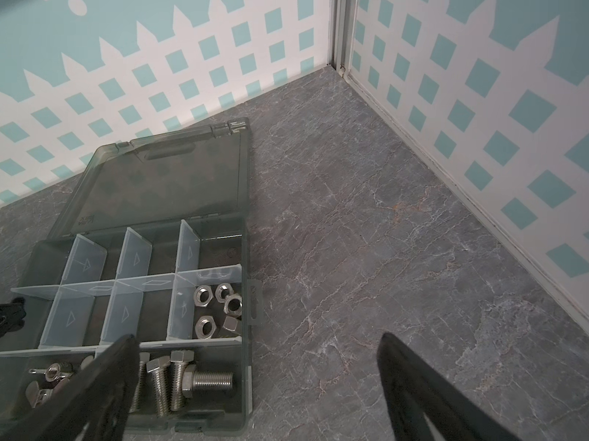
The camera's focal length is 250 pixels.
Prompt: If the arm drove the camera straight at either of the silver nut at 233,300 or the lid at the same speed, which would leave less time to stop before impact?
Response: the silver nut

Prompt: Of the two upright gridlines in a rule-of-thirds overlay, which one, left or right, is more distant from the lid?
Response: right

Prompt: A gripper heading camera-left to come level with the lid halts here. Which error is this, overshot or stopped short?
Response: stopped short

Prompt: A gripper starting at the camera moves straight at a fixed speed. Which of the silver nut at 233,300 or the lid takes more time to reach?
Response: the lid

